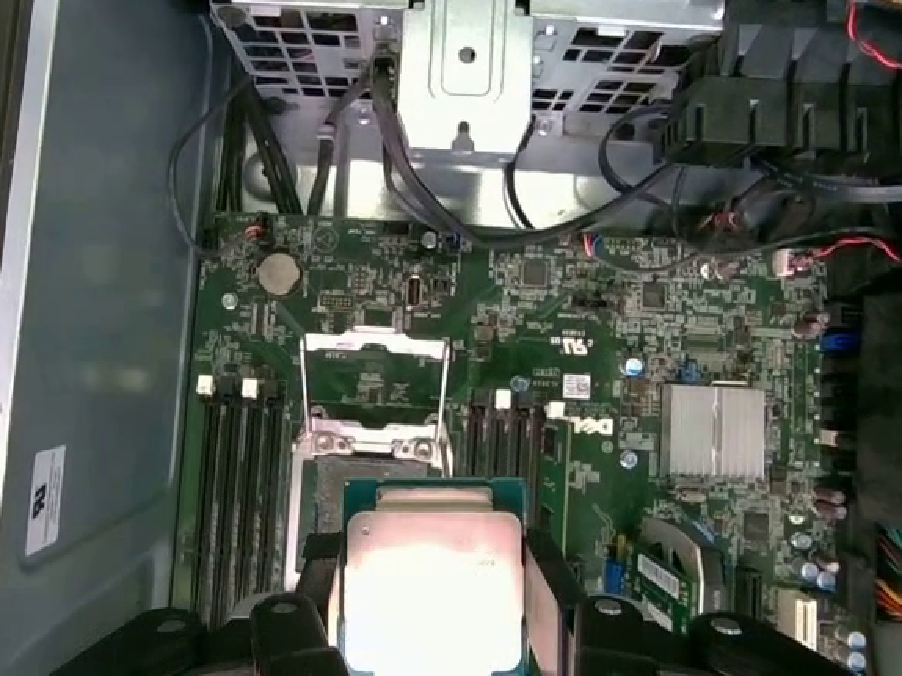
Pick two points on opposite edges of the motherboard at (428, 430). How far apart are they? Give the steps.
Physical size ≈ 29.9 cm
Edge pixels: (188, 416), (817, 455)
Size in pixels = √((817 − 188)² + (455 − 416)²) = 630 px
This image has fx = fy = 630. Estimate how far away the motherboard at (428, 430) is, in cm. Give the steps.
Depth = focal length × physical size ÷ size in pixels = 630 × 29.9 ÷ 630 = 29.9 cm
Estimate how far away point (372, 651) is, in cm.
14.7
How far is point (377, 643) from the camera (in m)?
0.147
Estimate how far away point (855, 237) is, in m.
0.266
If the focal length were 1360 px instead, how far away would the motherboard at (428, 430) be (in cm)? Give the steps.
Depth = focal length × physical size ÷ size in pixels = 1360 × 29.9 ÷ 630 = 64.5 cm
